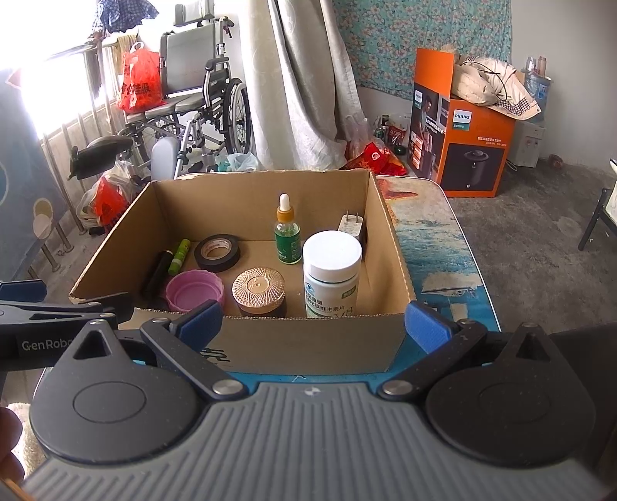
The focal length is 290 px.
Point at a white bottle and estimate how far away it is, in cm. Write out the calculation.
Position in the image: (332, 254)
Edges: (304, 274), (359, 274)
Size in the image = 359 - 304 = 55 px
True size: about 5.2 cm
Distance from the camera = focal length * true size / size in the image = 290 * 5.2 / 55 = 27.4 cm
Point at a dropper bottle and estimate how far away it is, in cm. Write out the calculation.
Position in the image: (288, 230)
Edges: (275, 229), (299, 227)
Size in the image = sqrt((299 - 275)^2 + (229 - 227)^2) = 24 px
True size: about 3.3 cm
Distance from the camera = focal length * true size / size in the image = 290 * 3.3 / 24 = 39.9 cm
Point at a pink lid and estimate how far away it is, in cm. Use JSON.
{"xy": [189, 289], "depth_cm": 36.2}
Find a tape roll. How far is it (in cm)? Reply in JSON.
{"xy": [208, 249], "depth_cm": 42.3}
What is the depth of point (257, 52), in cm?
109.5
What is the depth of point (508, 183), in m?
1.606
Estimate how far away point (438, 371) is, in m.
0.062
